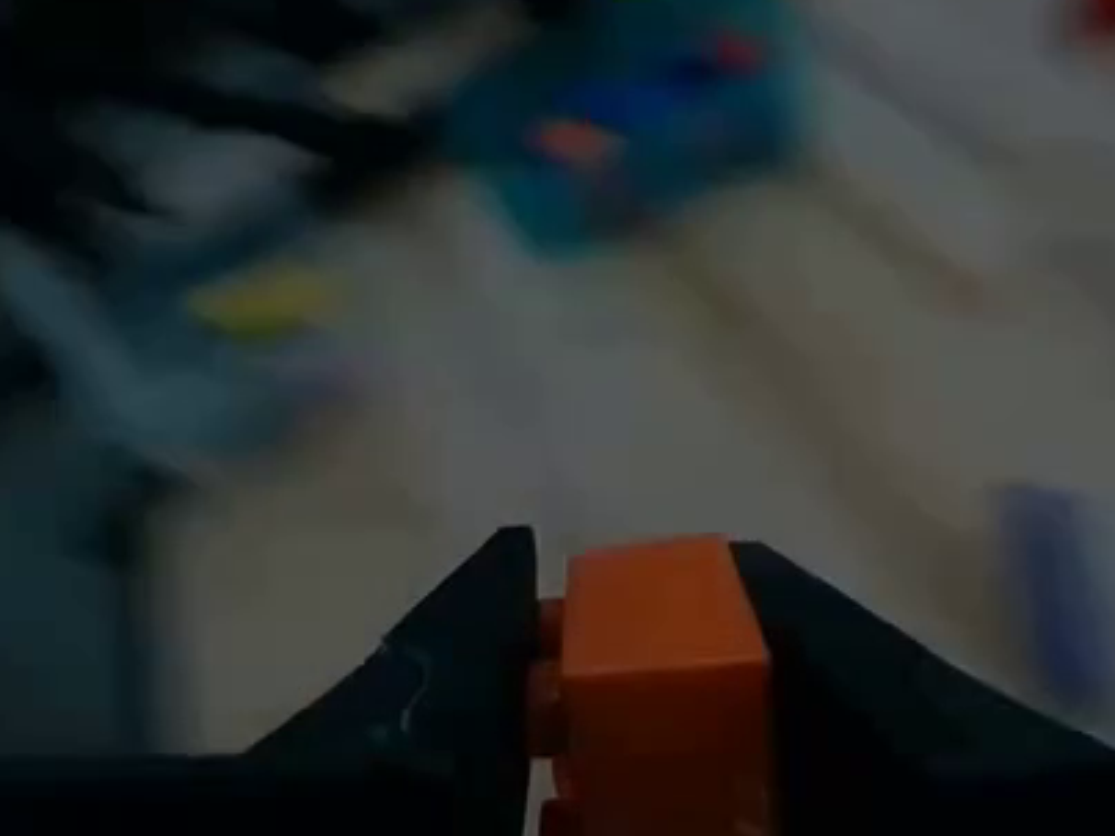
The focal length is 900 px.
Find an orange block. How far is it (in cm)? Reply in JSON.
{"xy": [666, 809], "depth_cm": 7.8}
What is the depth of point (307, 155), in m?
0.614
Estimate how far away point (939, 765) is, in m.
0.057
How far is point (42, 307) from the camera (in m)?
0.538
